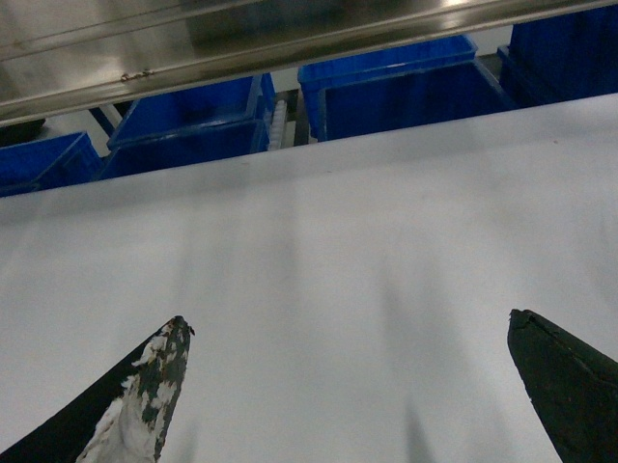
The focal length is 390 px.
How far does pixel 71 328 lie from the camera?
0.728 feet

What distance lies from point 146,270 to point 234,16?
0.149 m

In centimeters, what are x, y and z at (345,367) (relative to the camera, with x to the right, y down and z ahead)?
(1.3, 5.9, 17.9)

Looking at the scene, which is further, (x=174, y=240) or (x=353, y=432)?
(x=174, y=240)

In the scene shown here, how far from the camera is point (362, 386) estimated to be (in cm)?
17.2

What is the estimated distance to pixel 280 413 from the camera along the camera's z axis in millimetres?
172

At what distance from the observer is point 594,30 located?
51.9 cm

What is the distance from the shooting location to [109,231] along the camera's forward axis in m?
0.261

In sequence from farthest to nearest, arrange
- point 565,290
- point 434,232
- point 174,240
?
1. point 174,240
2. point 434,232
3. point 565,290

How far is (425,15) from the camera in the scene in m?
0.189

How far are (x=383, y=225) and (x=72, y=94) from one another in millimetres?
180

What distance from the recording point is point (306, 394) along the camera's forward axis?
175 millimetres

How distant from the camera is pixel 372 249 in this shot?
21.5 centimetres

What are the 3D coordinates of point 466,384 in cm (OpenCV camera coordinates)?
(6.3, 6.2, 16.4)

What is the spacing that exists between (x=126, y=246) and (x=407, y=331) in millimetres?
181

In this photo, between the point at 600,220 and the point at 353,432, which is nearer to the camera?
the point at 353,432

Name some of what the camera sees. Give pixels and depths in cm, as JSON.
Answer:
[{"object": "rail", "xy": [386, 41], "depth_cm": 19.8}]

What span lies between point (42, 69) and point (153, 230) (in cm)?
10.3
